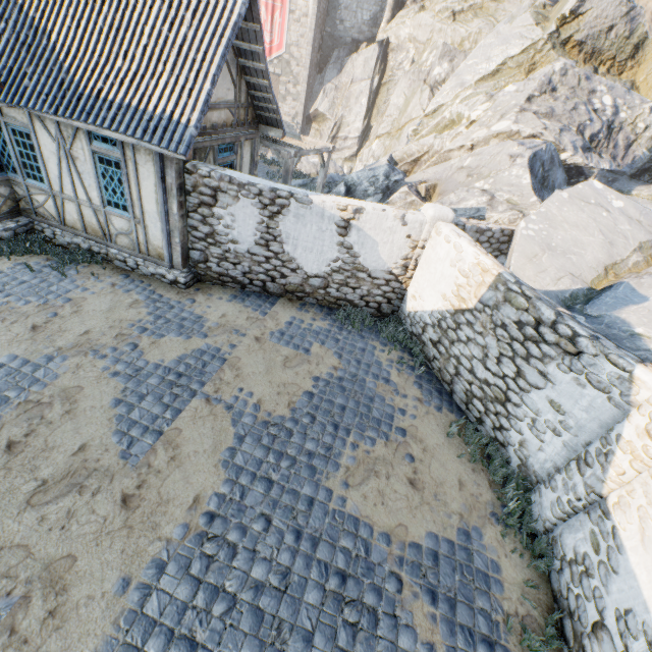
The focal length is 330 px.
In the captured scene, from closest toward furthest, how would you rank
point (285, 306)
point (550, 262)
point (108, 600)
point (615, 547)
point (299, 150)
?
point (108, 600)
point (615, 547)
point (550, 262)
point (285, 306)
point (299, 150)

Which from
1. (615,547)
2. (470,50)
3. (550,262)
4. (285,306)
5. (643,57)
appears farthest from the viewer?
(470,50)

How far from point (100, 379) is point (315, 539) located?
474cm

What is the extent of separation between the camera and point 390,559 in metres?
4.70

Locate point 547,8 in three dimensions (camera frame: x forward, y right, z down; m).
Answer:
(21.95, 14.92, -21.37)

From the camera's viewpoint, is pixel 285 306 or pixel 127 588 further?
pixel 285 306

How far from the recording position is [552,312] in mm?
5418

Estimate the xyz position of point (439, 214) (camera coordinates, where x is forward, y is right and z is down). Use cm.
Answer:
(768, 268, -263)

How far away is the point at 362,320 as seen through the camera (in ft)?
30.4

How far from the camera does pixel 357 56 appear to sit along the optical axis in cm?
3253

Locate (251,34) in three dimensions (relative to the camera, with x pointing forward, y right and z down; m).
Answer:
(7.55, -1.73, -6.76)

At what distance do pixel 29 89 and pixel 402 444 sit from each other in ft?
35.0

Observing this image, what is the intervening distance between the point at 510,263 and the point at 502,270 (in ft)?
4.95

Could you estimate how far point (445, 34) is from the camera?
88.1 feet

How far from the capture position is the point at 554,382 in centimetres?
541

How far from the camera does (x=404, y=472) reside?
583cm

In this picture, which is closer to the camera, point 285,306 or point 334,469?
point 334,469

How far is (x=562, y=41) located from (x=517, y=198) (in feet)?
56.3

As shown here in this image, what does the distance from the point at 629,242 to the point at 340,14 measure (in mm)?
38749

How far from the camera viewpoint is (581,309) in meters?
6.30

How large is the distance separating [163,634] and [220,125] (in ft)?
32.6

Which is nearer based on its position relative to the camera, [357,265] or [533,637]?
[533,637]

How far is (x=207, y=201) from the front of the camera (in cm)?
775
